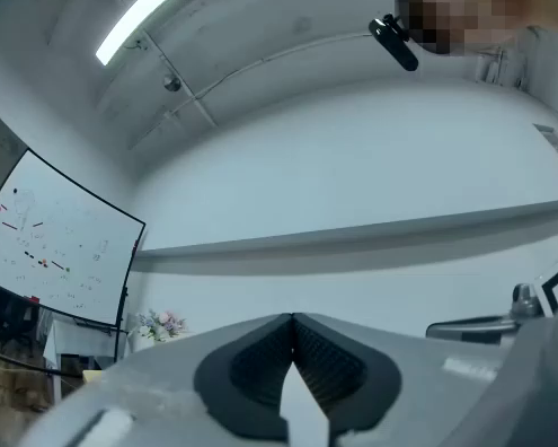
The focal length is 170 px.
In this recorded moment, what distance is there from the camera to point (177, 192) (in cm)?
140.0

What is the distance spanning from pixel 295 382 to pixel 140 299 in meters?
1.447

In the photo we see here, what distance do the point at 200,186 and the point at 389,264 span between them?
1.359 meters

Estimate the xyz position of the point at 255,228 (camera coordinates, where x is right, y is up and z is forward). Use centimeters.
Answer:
(-11.9, -2.5, 84.5)

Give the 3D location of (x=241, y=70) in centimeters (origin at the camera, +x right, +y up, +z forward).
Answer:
(-36.5, 145.7, 128.1)

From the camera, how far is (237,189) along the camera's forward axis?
106.0 centimetres

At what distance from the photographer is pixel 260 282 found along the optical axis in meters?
0.862

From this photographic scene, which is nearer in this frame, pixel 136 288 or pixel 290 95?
pixel 136 288

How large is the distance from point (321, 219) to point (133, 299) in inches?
69.84

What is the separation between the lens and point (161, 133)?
192.1cm

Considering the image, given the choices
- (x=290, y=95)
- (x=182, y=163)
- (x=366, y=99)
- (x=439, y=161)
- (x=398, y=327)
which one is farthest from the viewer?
(x=182, y=163)

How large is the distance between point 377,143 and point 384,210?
44.7 centimetres

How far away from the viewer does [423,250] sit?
60.9 cm

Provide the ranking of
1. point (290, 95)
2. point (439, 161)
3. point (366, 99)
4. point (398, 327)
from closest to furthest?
point (398, 327) < point (439, 161) < point (366, 99) < point (290, 95)

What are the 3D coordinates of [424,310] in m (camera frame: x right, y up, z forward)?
(0.570, -0.346, 0.496)

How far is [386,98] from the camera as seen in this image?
3.268ft

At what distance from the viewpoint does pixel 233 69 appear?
1.313 meters

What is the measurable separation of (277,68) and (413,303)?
6.627 feet

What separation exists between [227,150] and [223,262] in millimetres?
969

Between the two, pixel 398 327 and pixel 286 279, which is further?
pixel 286 279

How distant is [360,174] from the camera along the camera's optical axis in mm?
764

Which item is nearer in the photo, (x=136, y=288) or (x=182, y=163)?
(x=136, y=288)

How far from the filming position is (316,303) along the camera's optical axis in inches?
27.84
